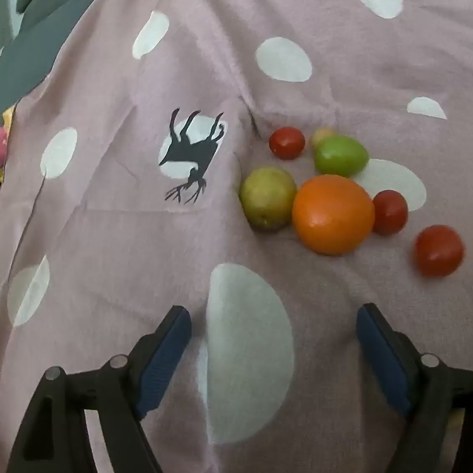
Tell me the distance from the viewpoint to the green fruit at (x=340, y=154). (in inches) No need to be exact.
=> Close to 7 inches.
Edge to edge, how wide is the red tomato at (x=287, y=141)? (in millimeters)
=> About 30 millimeters.
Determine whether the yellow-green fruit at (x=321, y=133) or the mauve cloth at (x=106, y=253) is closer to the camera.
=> It looks like the mauve cloth is nearer.
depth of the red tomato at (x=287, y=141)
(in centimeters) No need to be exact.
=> It's roughly 20 centimeters from the lens.
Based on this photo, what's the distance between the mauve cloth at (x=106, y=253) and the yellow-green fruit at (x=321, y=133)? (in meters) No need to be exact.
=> Straight line: 0.18 meters.
